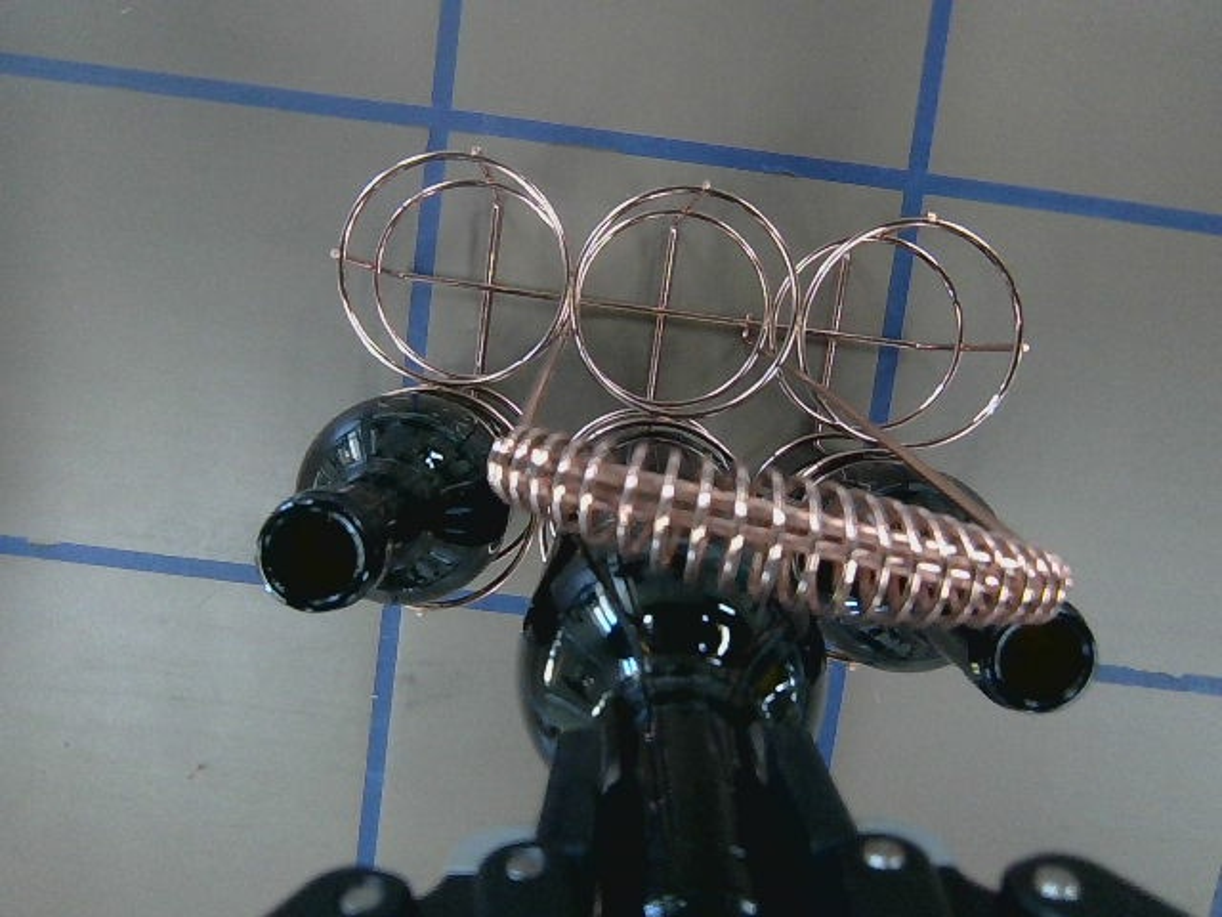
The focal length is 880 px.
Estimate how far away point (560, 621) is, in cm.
19.6
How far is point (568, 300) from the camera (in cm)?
38.6
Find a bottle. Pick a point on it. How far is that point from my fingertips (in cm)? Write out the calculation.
Where the fingertips would meet: at (682, 784), depth: about 16.0 cm
Bottle: at (392, 516), depth: about 21.7 cm
Forward = object depth - fingertip depth = 21.7 - 16.0 = 5.7 cm
Right of the fingertips: about -6.7 cm
Down from the fingertips: about -4.4 cm
Total distance = sqrt(forward^2 + right^2 + down^2) = sqrt(5.7^2 + (-6.7)^2 + (-4.4)^2) = 9.8 cm
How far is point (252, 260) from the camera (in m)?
0.438
